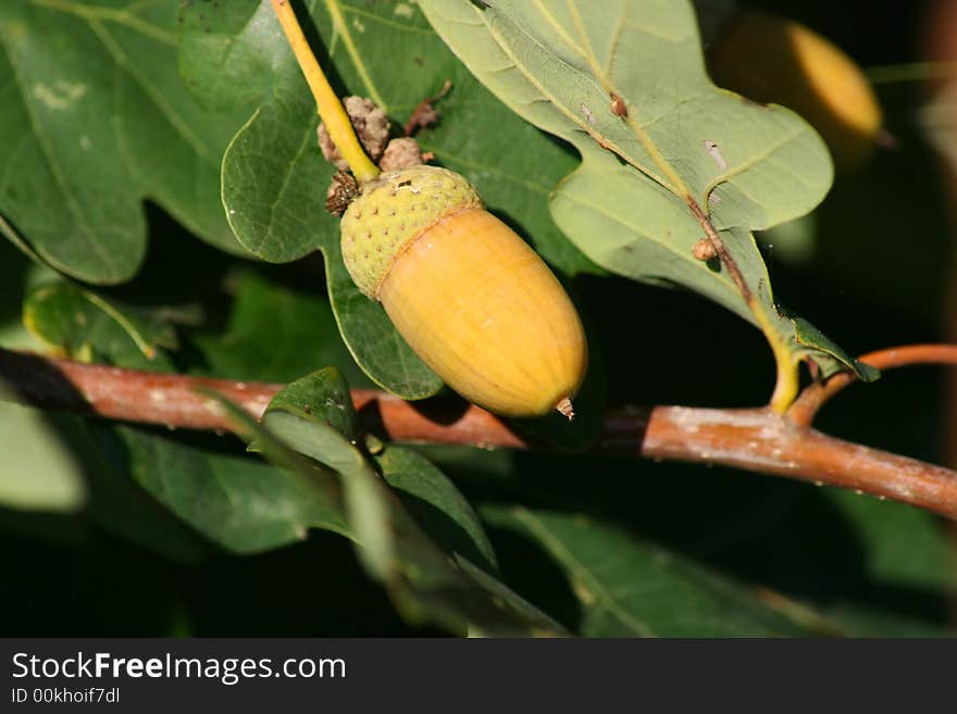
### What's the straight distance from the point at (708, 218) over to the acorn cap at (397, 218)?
3.0 cm.

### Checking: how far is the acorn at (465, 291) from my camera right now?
14.6 cm.

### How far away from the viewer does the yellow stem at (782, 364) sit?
16.9 cm.

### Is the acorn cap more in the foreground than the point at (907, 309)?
Yes.

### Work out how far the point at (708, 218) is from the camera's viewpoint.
15.5 cm.

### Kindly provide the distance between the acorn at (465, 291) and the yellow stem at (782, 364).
4.1 cm.

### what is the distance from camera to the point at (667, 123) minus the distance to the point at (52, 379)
-3.1 cm.

